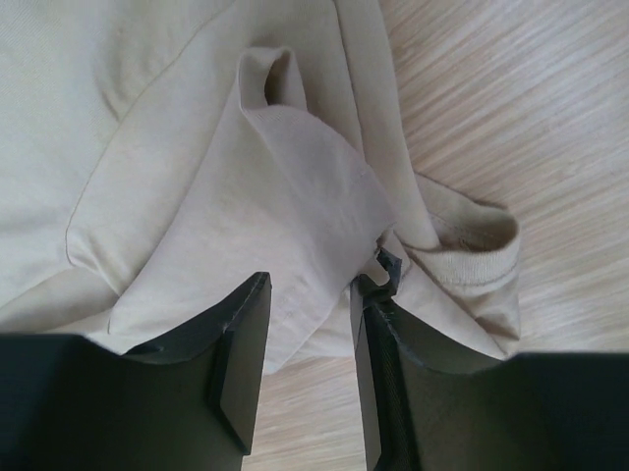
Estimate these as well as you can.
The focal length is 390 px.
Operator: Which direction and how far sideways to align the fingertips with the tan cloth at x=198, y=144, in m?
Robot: left 0.051
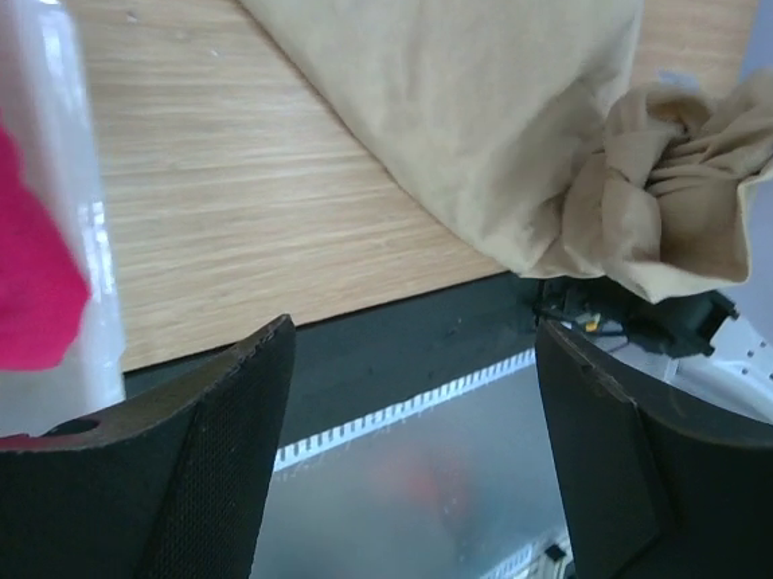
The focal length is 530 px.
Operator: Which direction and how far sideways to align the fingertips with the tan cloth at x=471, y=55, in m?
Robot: right 0.035
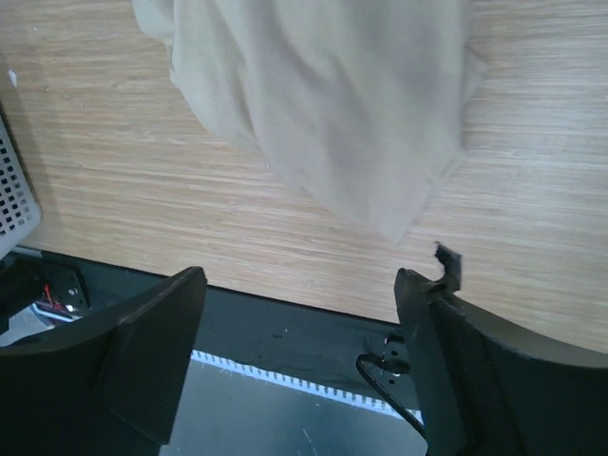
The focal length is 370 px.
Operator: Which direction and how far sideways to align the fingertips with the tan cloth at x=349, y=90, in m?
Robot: right 0.034
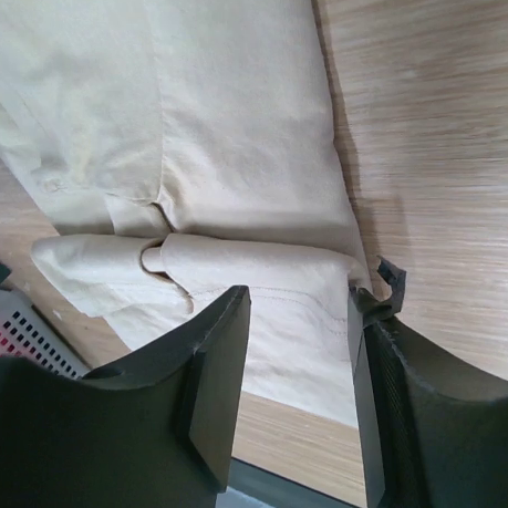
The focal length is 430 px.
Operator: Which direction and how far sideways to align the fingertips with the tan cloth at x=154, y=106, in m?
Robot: left 0.063
